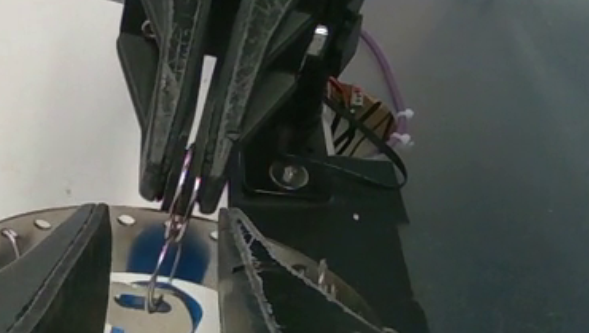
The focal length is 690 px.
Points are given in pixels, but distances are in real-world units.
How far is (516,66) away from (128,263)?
63.3cm

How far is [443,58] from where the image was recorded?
27.95 inches

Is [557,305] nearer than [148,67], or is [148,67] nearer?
[148,67]

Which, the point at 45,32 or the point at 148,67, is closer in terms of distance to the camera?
the point at 148,67

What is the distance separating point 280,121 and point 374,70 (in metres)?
0.15

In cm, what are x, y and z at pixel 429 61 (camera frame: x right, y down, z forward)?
(12.9, -10.4, 70.1)

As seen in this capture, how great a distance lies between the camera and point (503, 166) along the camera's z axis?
0.62 m

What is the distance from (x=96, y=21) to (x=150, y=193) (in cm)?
51.0

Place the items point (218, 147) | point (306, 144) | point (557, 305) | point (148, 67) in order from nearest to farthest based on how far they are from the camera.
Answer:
point (218, 147), point (148, 67), point (557, 305), point (306, 144)

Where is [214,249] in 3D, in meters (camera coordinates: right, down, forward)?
(-0.020, 0.020, 0.169)

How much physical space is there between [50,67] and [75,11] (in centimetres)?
8.8

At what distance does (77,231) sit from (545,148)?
1.927ft

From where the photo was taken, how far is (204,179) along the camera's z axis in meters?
0.16

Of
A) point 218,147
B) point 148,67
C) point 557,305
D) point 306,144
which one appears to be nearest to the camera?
point 218,147

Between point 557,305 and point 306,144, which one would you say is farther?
point 306,144

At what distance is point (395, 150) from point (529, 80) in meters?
0.20

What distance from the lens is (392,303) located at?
486 mm

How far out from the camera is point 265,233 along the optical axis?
0.50 metres

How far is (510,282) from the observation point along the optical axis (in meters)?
0.53

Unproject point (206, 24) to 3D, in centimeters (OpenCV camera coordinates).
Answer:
(-2.2, -3.5, 16.7)

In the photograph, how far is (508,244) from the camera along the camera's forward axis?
0.56m

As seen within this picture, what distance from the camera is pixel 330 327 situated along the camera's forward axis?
84mm

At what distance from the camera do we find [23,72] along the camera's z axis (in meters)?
0.56
